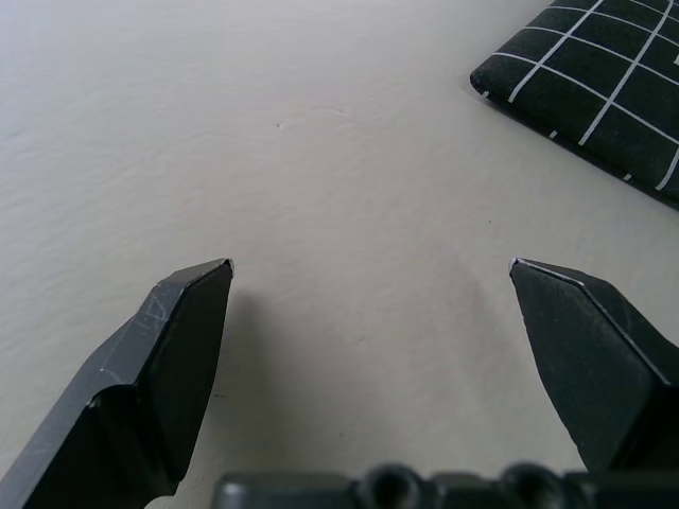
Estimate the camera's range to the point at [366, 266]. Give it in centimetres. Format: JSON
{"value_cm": 12.9}

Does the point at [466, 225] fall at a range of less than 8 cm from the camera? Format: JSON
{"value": false}

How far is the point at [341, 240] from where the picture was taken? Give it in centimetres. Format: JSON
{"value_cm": 13.3}

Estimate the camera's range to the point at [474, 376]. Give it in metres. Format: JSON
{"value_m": 0.114}

